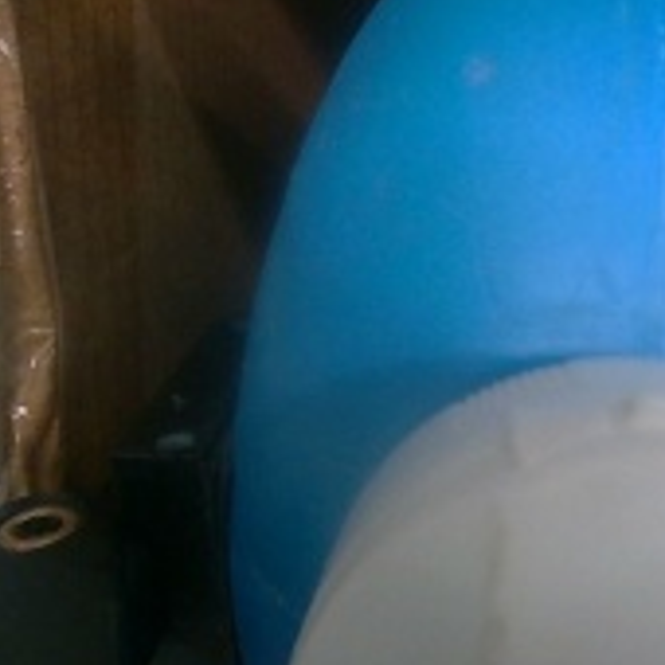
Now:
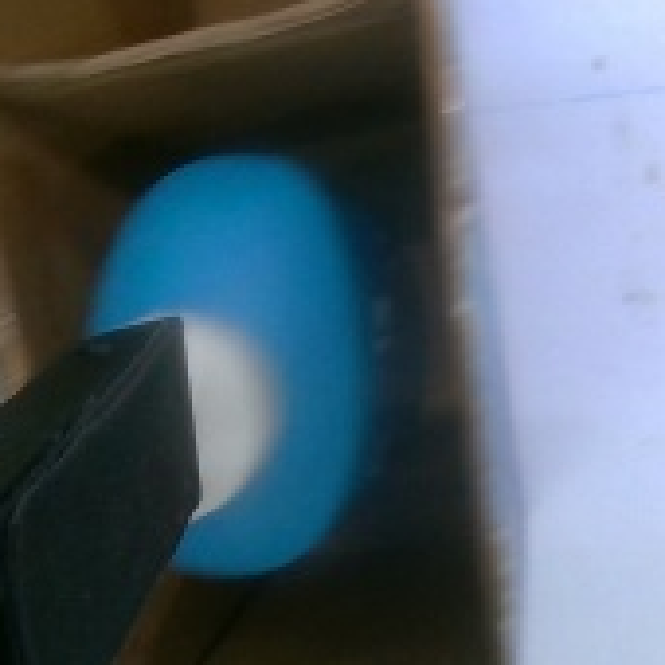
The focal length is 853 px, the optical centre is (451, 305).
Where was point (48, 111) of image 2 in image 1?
out of view
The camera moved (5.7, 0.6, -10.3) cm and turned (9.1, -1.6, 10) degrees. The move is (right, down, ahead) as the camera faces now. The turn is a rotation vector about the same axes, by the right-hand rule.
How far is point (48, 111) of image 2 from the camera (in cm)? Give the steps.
Same point in image 1: out of view, so can't triangulate
Depth ≈ 18.3 cm
